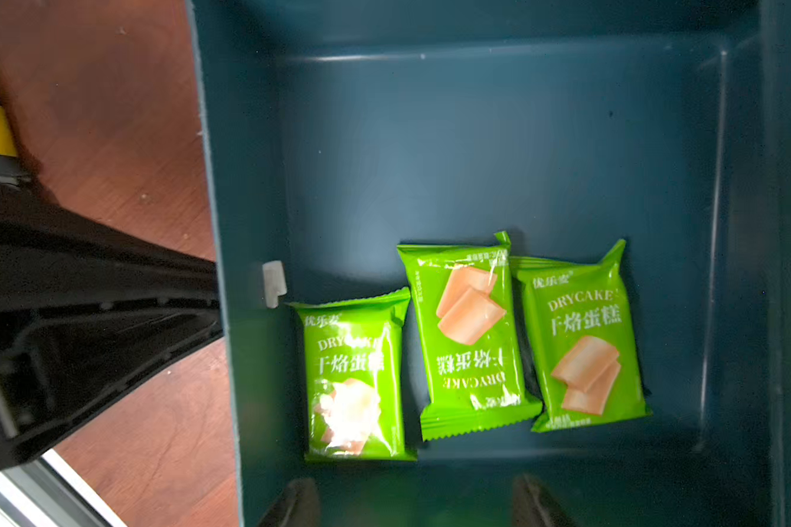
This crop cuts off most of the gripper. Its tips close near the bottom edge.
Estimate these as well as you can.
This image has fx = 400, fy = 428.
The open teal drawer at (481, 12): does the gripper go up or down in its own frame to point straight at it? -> Up.
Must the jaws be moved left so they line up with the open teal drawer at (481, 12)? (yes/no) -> no
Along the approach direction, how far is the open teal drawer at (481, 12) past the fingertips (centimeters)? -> 11.4 cm forward.
